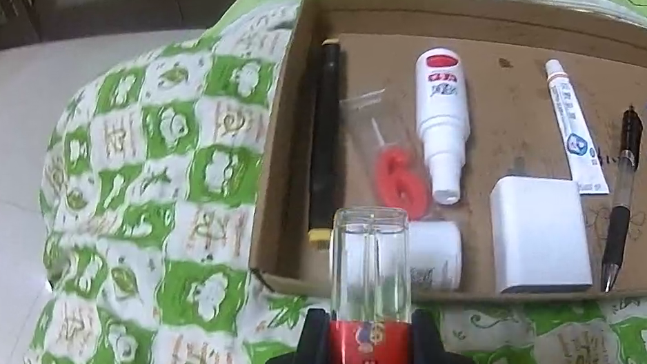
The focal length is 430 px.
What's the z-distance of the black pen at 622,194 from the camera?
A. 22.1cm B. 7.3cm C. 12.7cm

A.

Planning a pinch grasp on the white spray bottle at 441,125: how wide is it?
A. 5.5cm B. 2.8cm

B.

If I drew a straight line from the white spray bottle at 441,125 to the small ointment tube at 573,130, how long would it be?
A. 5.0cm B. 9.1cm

B.

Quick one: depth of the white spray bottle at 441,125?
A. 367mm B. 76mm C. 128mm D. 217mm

D.

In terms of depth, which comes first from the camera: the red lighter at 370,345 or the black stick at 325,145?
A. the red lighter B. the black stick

A.

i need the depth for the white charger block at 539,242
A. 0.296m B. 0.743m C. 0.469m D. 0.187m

D.

